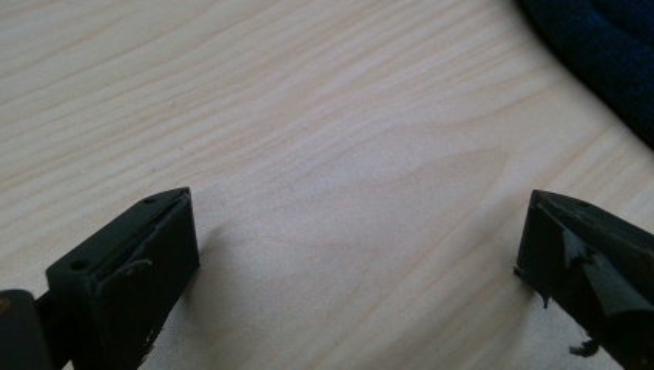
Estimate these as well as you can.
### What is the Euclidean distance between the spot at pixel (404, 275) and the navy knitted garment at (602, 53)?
11.8 cm.

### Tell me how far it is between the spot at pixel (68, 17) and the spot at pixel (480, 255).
20.0 cm.

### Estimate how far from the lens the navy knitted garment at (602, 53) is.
12.9 cm.

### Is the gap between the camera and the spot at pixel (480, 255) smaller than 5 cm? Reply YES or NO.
NO.

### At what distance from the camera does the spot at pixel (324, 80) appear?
13.1 cm.

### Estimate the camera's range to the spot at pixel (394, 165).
11.5 cm.

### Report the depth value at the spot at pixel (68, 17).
15.3 cm.

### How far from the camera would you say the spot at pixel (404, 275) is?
9.9 cm.

